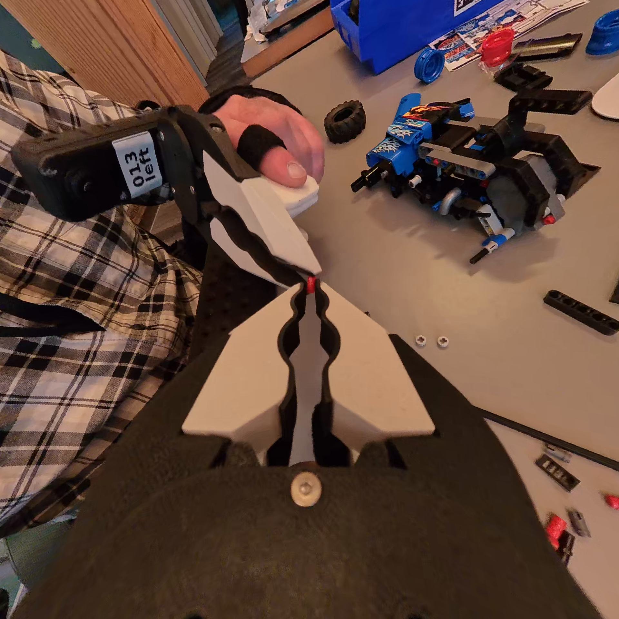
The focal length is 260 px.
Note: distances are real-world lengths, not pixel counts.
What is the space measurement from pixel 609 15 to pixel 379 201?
26.6cm

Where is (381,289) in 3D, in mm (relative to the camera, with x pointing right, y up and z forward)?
(65, 19, 237)

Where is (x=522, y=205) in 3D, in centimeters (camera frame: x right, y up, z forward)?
(14.7, 7.1, 17.9)

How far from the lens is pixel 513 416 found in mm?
160

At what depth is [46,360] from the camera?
205 mm

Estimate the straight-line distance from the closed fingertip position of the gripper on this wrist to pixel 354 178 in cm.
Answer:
23.0

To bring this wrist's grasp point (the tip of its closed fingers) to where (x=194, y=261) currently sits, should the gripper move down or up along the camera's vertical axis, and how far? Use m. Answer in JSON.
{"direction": "up", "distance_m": 0.094}

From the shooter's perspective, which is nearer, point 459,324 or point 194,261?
point 459,324

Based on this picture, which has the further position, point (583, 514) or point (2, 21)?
point (2, 21)

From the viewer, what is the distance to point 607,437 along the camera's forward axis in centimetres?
14.0

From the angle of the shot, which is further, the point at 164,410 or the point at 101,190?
the point at 101,190

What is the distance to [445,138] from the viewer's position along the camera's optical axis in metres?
0.206

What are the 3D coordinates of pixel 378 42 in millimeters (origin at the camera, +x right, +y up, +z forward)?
(98, 381, 370)

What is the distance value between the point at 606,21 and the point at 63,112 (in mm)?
557

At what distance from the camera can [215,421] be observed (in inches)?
2.57

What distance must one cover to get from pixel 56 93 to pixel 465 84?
0.461 metres

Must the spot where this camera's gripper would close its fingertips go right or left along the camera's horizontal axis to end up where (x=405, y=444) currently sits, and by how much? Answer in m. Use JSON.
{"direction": "right", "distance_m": 0.022}

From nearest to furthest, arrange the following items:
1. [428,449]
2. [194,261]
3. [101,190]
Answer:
[428,449], [101,190], [194,261]

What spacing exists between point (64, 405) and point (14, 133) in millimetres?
237

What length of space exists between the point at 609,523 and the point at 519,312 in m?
0.118

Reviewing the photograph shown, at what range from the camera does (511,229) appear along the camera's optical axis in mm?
200

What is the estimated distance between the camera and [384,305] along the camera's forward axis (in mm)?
228

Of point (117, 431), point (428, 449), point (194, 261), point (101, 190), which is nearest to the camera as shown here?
point (428, 449)

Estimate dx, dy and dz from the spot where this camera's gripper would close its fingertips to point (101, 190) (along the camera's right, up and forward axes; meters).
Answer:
(-0.139, 0.064, 0.020)

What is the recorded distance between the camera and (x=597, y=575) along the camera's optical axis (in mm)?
122

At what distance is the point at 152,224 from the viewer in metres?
2.181

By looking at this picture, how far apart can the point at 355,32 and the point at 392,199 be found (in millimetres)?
308
